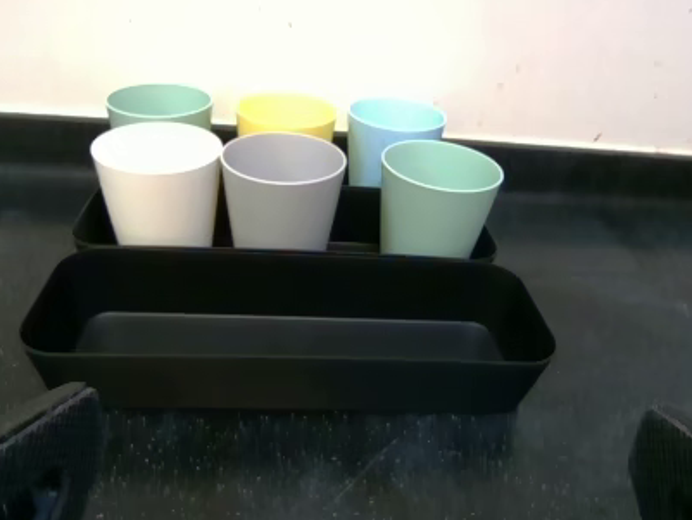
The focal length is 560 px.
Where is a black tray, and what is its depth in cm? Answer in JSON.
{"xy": [187, 327], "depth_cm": 33.9}
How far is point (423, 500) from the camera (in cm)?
25.5
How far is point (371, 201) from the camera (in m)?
0.427
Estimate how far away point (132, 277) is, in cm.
33.1
